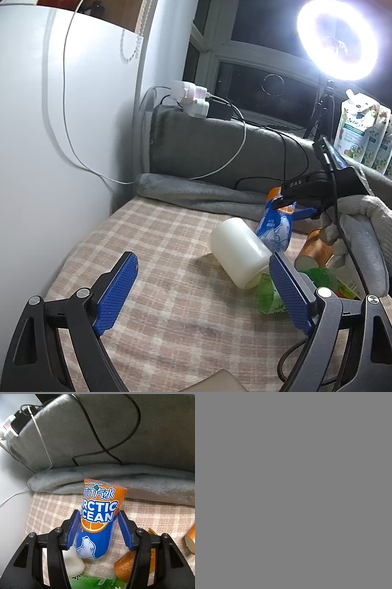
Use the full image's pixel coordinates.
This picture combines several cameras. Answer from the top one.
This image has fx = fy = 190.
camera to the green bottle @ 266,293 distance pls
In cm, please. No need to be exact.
Somewhere near 22 centimetres.
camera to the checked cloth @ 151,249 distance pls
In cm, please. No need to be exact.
Somewhere near 31 centimetres.
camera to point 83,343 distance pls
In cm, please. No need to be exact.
Somewhere near 4 centimetres.
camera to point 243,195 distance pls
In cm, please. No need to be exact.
Somewhere near 43 centimetres.
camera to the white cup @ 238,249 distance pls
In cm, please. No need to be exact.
Somewhere near 26 centimetres.
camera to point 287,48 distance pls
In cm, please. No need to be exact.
Somewhere near 78 centimetres.
